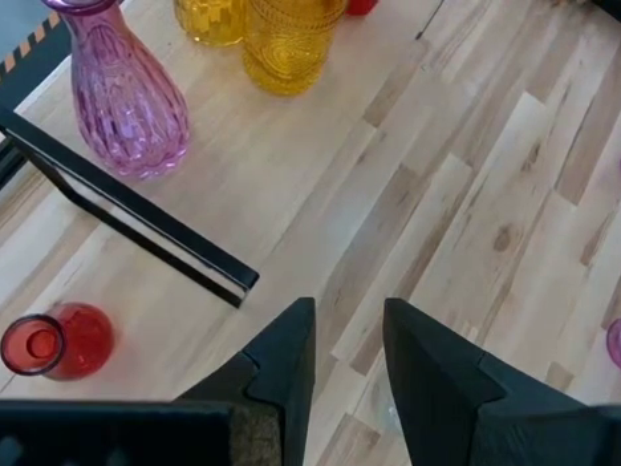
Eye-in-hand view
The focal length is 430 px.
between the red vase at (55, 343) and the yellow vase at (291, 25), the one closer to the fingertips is the yellow vase.
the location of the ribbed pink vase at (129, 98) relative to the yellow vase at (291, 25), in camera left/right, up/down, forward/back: 87 millimetres left, 51 millimetres down and 23 millimetres back
